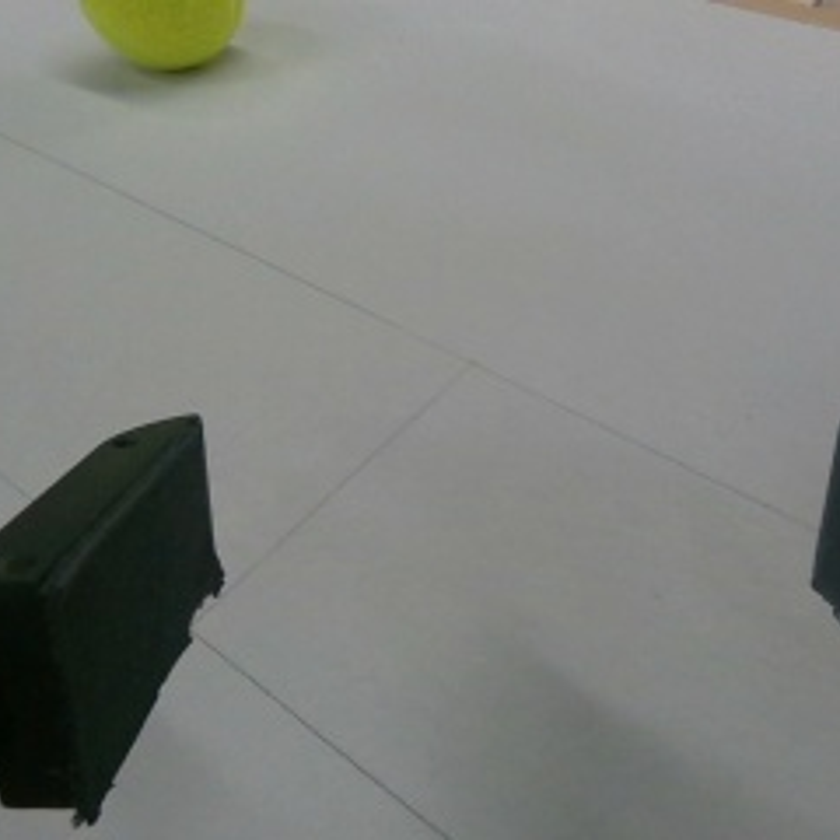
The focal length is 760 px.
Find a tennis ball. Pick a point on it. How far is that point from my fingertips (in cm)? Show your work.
Where the fingertips would meet: pixel (503, 463), depth ≈ 11.2 cm
Tennis ball: pixel (159, 36), depth ≈ 29.2 cm
Forward = object depth - fingertip depth = 29.2 - 11.2 = 18.0 cm
Right of the fingertips ≈ -11.8 cm
Down from the fingertips ≈ -15.4 cm
Distance = √(forward² + right² + down²) = √(18.0² + (-11.8)² + (-15.4)²) = 26.5 cm
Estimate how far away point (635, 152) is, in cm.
27.5
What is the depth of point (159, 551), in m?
0.08
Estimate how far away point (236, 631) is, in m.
0.14
